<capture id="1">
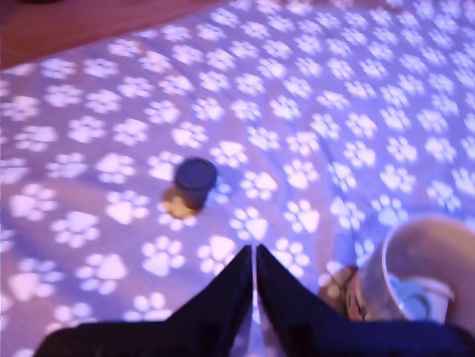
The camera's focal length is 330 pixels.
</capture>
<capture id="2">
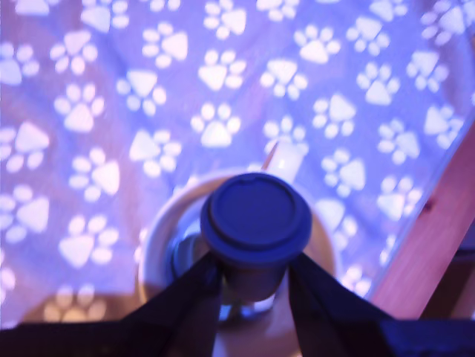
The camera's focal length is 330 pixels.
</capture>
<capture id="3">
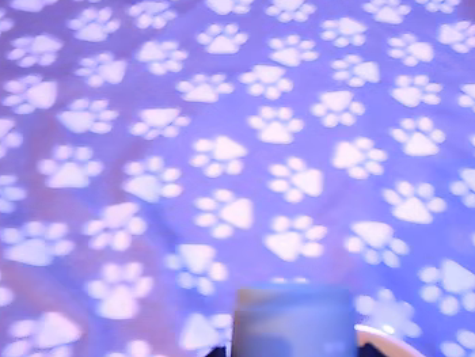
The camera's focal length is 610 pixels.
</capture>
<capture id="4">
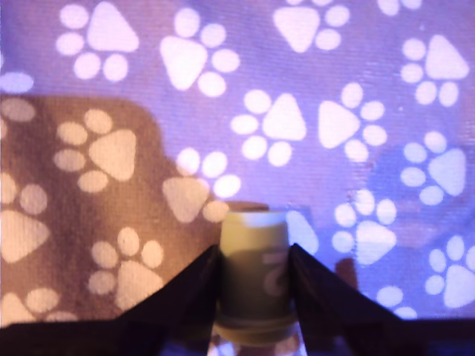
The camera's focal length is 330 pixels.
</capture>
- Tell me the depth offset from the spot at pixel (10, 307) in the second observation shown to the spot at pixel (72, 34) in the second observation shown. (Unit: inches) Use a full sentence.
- The difference in camera distance, the spot at pixel (72, 34) in the second observation shown minus the spot at pixel (10, 307) in the second observation shown, is 1.4 inches.
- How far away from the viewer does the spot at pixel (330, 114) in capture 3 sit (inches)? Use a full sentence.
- Along the camera's viewing axis, the spot at pixel (330, 114) in capture 3 is 15.5 inches out.
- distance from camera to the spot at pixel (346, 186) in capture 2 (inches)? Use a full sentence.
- Relative to the camera, the spot at pixel (346, 186) in capture 2 sits at a depth of 9.0 inches.
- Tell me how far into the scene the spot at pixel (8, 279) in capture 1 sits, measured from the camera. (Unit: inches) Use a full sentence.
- The spot at pixel (8, 279) in capture 1 lies at roughly 9.4 inches from the camera.
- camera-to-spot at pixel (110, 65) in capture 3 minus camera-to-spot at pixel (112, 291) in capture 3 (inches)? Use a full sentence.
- The additional distance from the camera to the spot at pixel (110, 65) in capture 3, beyond the spot at pixel (112, 291) in capture 3, is 4.2 inches.
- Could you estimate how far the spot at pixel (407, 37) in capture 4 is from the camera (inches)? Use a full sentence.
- Relative to the camera, the spot at pixel (407, 37) in capture 4 sits at a depth of 6.0 inches.
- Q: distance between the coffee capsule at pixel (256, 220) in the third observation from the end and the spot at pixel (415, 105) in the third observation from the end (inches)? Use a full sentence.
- The distance from the coffee capsule at pixel (256, 220) in the third observation from the end to the spot at pixel (415, 105) in the third observation from the end is 8.1 inches.
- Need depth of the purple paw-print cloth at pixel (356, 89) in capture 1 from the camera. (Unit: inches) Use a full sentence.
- The camera is separated from the purple paw-print cloth at pixel (356, 89) in capture 1 by 15.7 inches.
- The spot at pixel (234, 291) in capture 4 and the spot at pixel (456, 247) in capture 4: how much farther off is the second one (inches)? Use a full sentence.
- Relative to the camera, the spot at pixel (456, 247) in capture 4 is deeper than the spot at pixel (234, 291) in capture 4 by 1.4 inches.
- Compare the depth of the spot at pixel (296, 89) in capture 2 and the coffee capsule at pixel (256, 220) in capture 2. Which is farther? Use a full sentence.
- Comparing the coffee capsule at pixel (256, 220) in capture 2 and the spot at pixel (296, 89) in capture 2, the more distant object is the spot at pixel (296, 89) in capture 2.
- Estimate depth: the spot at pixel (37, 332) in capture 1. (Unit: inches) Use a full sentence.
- Measured from the camera, the spot at pixel (37, 332) in capture 1 is 8.7 inches away.
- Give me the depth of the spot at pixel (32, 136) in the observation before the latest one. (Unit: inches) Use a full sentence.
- The camera depth at the spot at pixel (32, 136) in the observation before the latest one is 14.8 inches.
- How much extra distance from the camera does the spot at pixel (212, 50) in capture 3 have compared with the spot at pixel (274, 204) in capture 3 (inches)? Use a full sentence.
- The depth of the spot at pixel (212, 50) in capture 3 minus the depth of the spot at pixel (274, 204) in capture 3 comes out to 3.2 inches.
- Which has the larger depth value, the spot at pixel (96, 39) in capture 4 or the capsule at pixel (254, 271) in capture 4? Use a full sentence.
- Between the spot at pixel (96, 39) in capture 4 and the capsule at pixel (254, 271) in capture 4, the object deeper in the scene is the spot at pixel (96, 39) in capture 4.
